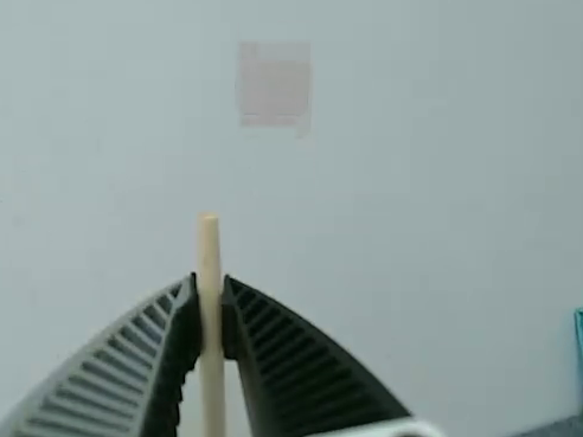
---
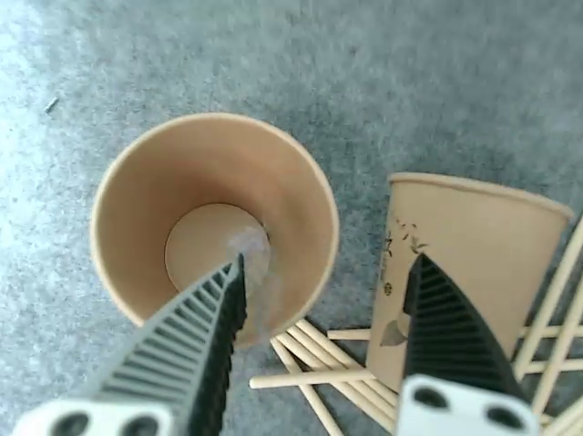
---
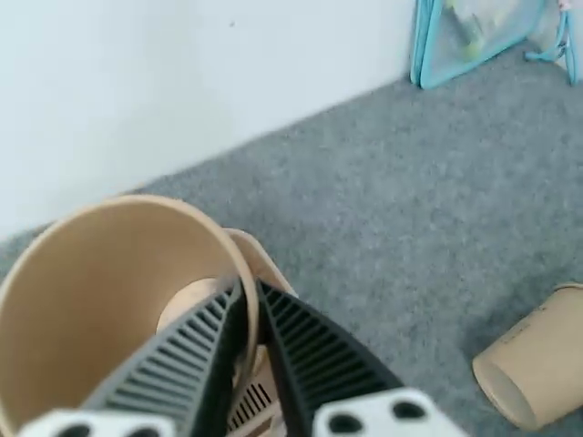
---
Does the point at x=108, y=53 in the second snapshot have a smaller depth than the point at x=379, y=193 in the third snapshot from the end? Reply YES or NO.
YES
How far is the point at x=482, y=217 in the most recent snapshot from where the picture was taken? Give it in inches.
13.2 in
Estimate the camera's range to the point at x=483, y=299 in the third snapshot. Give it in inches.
11.8 in
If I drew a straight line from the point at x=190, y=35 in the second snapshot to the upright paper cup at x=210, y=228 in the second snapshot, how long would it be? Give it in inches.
3.8 in
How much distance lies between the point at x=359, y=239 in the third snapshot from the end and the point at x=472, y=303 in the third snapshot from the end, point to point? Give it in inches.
5.9 in
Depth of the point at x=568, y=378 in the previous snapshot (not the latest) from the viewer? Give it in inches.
8.0 in
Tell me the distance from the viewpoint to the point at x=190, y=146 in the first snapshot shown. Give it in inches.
16.5 in
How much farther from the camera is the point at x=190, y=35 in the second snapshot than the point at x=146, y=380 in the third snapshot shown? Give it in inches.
4.8 in
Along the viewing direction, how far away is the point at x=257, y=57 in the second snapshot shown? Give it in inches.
8.3 in
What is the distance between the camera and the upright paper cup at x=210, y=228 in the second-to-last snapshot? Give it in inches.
7.8 in
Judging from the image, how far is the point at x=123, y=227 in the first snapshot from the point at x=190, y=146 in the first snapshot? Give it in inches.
3.3 in
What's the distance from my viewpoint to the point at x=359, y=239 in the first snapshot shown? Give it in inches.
19.4 in
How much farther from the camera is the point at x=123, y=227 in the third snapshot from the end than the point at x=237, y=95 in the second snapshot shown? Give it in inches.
8.2 in
